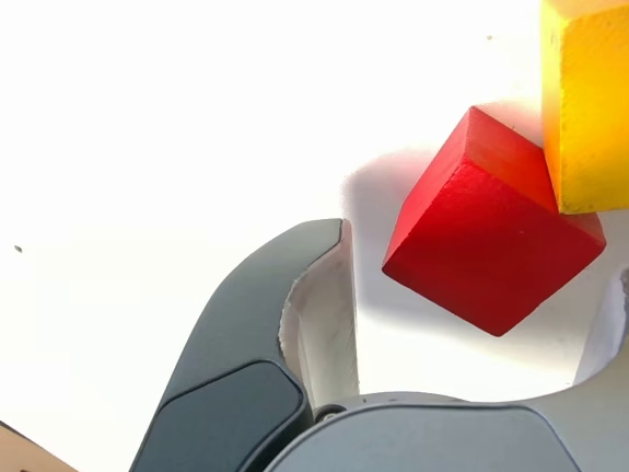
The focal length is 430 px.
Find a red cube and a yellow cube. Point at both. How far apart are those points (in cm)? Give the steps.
Red cube: at (487, 246), depth ≈ 10.4 cm
Yellow cube: at (624, 104), depth ≈ 8.1 cm
Difference in the image plane ≈ 3.2 cm
Depth difference = 10.4 − 8.1 = 2.3 cm
Total distance = √(difference in the image plane² + depth difference²) = √(3.2² + 2.3²) = 3.9 cm
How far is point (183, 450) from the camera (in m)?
0.06
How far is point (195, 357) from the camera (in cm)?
7.7
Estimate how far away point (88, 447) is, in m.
0.37
